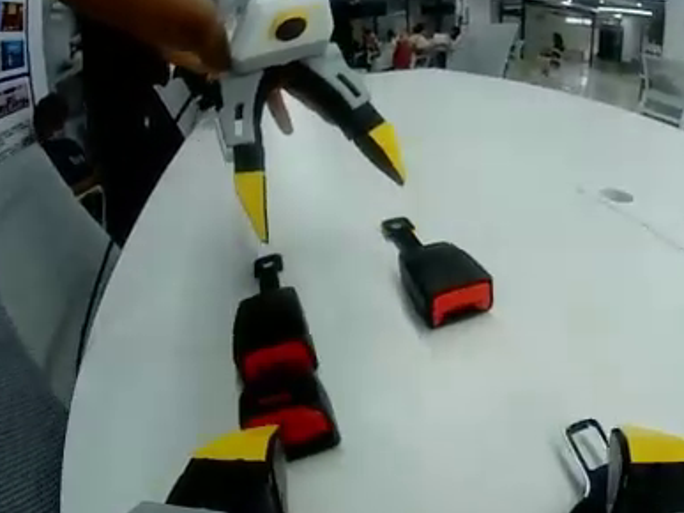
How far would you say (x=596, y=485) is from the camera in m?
0.115

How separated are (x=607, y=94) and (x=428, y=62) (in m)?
2.340

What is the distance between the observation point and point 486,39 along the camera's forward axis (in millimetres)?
1382

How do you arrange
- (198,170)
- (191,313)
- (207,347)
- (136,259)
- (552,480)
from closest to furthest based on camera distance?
(552,480) → (207,347) → (191,313) → (136,259) → (198,170)

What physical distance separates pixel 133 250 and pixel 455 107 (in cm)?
72.9

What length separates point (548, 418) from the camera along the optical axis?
0.166 meters

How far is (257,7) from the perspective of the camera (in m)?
0.195

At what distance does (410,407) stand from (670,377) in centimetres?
17.0

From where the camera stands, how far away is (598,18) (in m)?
3.738

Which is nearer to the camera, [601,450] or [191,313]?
[601,450]

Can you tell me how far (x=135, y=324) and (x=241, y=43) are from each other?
0.825ft

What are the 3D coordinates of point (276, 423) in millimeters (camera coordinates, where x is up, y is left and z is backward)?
(-82, 36, -174)

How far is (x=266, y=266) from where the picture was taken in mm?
341

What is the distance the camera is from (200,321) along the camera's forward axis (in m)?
0.297

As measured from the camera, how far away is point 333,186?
0.499 m

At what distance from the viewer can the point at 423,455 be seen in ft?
0.550

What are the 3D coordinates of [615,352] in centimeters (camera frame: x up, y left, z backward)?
(-6.3, -17.4, -18.9)

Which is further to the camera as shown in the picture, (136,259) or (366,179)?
(366,179)

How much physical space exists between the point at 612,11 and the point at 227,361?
6045 millimetres

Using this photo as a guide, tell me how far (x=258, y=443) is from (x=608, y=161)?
24.32 inches

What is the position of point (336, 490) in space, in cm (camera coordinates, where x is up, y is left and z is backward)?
(-11.5, 0.9, -16.0)

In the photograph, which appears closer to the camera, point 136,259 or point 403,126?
point 136,259

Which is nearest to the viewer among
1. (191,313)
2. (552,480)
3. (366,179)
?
(552,480)
